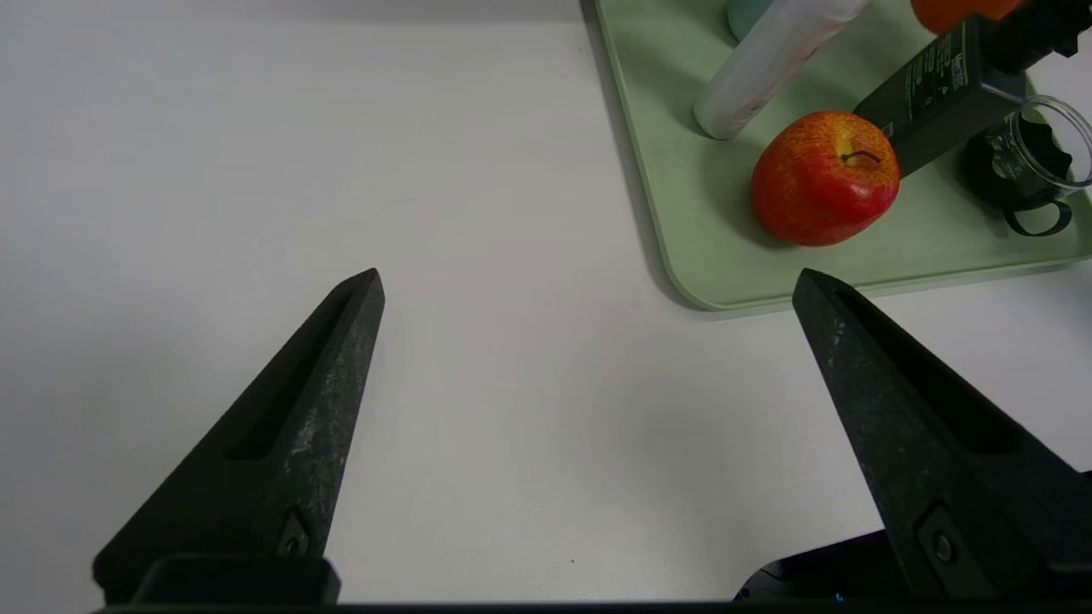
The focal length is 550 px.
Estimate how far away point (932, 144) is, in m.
0.349
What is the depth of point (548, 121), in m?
0.359
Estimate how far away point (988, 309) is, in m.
0.390
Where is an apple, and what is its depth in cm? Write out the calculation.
Position in the image: (826, 177)
Endpoints: (784, 130), (863, 229)
Apparent size = √((863 - 784)² + (229 - 130)²) = 127 px
Real size ≈ 7.4 cm
Distance from the camera = focal length × real size / apparent size = 550 × 7.4 / 127 = 32.0 cm
